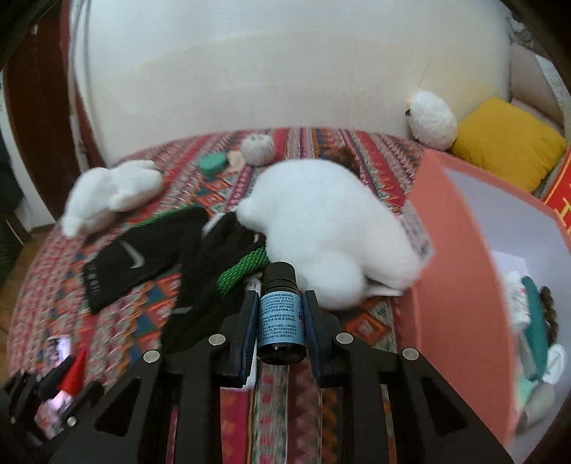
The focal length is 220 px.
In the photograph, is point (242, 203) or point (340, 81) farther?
point (340, 81)

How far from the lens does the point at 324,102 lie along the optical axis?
543 mm

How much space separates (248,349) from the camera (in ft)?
0.263

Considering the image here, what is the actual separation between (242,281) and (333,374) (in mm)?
145

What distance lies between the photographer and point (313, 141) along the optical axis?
47.7 centimetres

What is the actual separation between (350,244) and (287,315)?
0.299 feet

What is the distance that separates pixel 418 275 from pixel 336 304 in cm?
8.8

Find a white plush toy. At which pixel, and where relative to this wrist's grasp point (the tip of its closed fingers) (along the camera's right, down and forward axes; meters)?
(332, 228), offset (0.040, -0.048, 0.043)

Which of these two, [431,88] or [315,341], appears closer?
[315,341]

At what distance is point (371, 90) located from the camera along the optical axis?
0.494 metres

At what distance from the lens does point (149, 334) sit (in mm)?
189

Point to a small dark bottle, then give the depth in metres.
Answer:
[281, 314], 0.102 metres

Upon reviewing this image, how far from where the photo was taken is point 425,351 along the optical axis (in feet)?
0.454

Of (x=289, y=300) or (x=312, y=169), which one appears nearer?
(x=289, y=300)

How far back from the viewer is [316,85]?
19.99 inches

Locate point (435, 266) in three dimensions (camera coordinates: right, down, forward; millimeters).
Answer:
(133, 21, 156)

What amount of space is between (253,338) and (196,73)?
72.4 cm

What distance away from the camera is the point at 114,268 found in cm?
23.3

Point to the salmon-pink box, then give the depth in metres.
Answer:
(460,257), 0.121 metres

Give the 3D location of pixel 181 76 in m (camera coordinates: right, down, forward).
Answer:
(-0.312, -0.517, 0.488)
